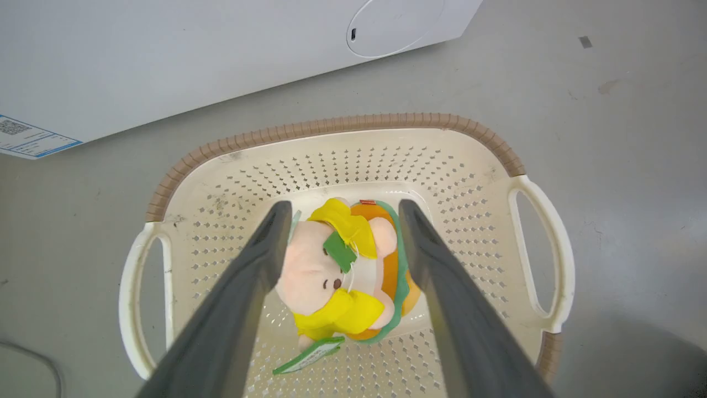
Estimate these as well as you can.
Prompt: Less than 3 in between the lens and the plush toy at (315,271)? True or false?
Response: False

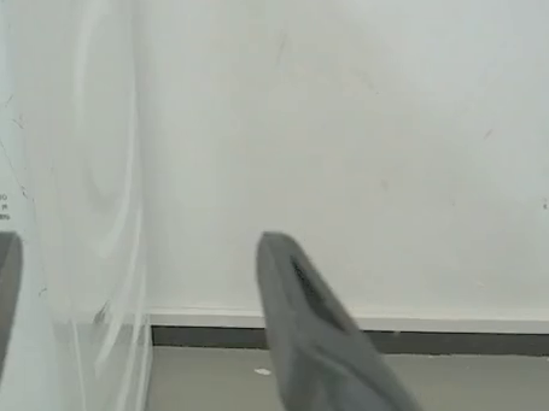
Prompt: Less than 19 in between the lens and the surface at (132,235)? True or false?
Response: False

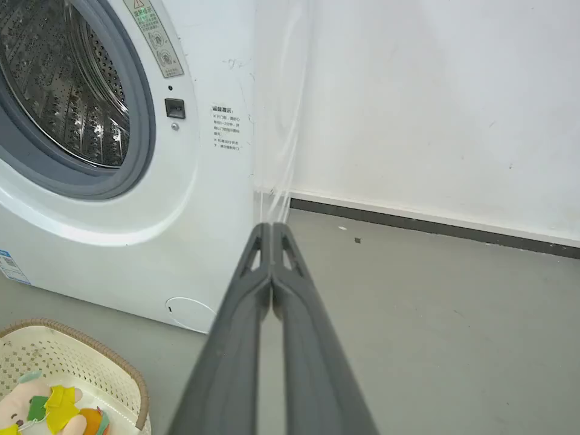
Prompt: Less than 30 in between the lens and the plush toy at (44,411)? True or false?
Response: True

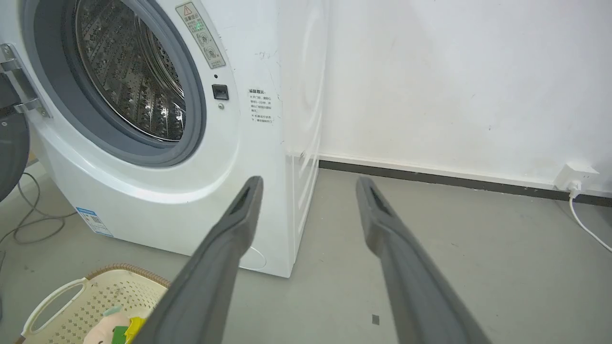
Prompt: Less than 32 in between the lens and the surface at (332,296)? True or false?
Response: True

